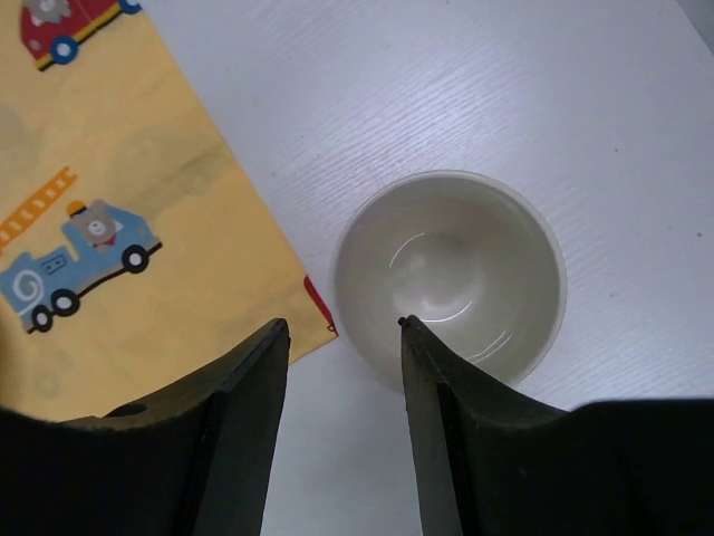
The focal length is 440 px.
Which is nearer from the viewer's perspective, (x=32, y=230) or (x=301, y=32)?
(x=301, y=32)

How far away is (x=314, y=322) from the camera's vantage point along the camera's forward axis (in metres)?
0.261

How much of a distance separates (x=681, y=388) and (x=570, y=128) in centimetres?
15.5

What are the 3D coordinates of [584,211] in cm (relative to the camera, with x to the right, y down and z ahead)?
(12.5, -3.3, 24.4)

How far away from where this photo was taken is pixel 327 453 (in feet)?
0.859

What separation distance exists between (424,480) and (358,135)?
201mm

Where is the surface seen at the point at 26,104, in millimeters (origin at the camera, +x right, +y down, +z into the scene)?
(-215, -108, 281)

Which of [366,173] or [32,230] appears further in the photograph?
[32,230]

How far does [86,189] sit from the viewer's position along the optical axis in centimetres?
27.7

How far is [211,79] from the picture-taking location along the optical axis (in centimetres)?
26.8

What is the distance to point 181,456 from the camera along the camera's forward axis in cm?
6.3

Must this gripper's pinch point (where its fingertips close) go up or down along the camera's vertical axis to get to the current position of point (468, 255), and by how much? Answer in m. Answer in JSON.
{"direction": "up", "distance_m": 0.028}

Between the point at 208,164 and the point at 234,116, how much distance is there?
3.3 cm

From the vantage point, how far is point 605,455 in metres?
0.033

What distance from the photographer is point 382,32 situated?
0.256 m

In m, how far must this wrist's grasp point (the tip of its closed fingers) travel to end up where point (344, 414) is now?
0.129

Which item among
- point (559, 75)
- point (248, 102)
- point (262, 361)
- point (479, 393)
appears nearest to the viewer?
point (479, 393)

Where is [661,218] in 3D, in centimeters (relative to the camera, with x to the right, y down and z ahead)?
(16.6, -2.9, 24.0)

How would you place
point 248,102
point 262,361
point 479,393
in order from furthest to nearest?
point 248,102
point 262,361
point 479,393

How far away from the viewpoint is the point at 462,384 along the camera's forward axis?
0.088 m

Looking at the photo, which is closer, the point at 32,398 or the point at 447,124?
the point at 447,124

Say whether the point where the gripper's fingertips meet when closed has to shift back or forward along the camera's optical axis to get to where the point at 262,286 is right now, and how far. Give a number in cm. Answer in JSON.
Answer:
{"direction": "forward", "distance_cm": 11.5}

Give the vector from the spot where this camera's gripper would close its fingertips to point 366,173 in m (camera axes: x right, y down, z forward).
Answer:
(0.009, -0.076, 0.108)

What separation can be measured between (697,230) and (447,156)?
0.464 feet

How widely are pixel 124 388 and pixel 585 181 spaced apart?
0.991ft

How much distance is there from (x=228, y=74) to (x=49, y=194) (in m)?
0.139

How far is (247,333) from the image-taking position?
266 mm
